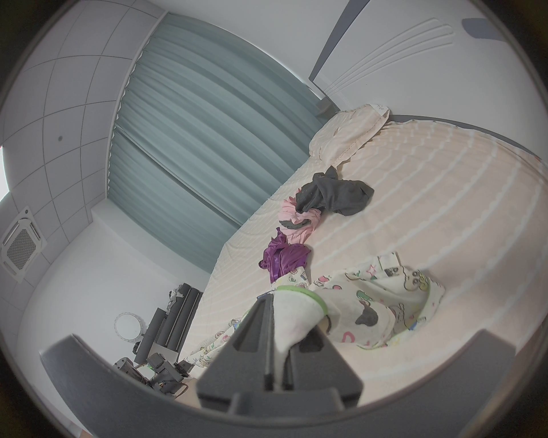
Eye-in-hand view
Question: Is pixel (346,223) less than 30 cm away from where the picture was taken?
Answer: no

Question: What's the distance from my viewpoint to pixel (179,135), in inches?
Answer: 54.2

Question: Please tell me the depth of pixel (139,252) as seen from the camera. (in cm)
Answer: 206.0

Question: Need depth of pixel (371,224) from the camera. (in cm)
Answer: 35.7

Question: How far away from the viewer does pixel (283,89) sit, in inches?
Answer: 44.9

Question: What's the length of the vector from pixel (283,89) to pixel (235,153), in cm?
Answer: 82.7

